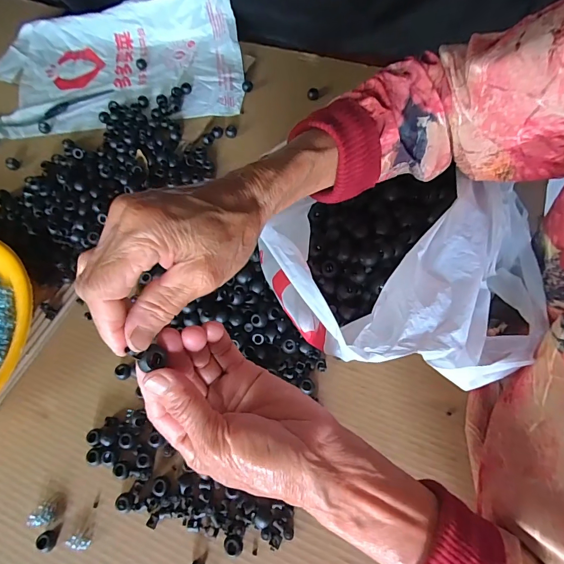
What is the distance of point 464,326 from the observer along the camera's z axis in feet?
0.869

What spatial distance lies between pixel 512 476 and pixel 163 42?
706 mm

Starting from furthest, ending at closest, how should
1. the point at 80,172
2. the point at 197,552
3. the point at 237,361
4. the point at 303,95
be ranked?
the point at 303,95
the point at 80,172
the point at 197,552
the point at 237,361

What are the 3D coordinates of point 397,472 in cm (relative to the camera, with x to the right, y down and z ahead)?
(6.9, 11.6, 23.5)

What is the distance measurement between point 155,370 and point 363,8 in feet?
1.844

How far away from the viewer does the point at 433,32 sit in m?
0.522

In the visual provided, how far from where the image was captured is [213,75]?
0.570 metres

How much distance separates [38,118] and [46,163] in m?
0.111

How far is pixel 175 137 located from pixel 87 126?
13.8 centimetres

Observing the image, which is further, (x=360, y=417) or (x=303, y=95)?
(x=303, y=95)

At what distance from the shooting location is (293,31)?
587 mm

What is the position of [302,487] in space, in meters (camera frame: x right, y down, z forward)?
(0.010, 0.108, 0.199)

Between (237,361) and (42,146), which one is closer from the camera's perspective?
(237,361)

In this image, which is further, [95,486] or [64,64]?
[64,64]

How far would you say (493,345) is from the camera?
312 mm

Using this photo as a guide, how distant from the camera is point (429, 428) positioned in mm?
349

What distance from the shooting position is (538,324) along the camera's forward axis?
0.310 meters

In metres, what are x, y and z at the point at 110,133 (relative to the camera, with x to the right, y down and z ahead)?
(-0.235, -0.200, 0.501)

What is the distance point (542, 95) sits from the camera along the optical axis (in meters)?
0.240

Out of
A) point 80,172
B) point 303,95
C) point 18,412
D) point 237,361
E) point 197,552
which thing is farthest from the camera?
point 303,95

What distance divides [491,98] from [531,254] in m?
0.136

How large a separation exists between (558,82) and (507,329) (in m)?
0.205

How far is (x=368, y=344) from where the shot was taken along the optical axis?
248 millimetres
